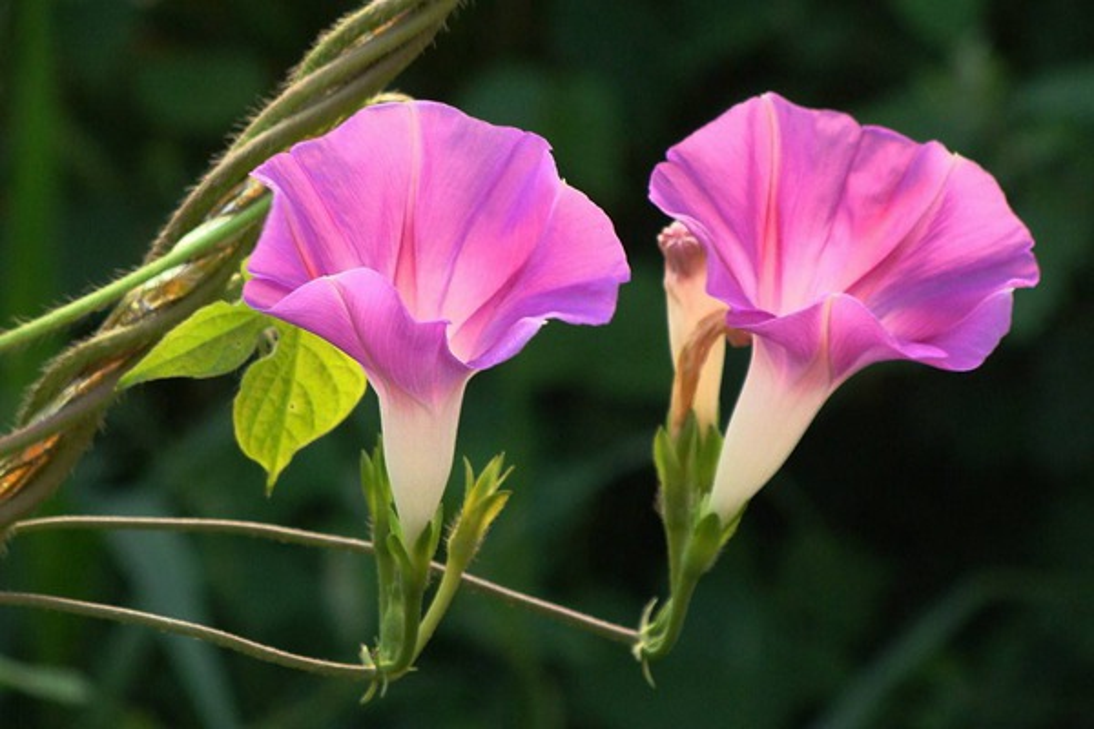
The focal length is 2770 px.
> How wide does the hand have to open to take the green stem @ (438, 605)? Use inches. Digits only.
0.1
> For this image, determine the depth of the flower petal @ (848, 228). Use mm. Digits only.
362
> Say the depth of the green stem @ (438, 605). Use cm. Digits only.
35.6
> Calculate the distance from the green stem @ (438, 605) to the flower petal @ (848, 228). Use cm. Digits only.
7.3
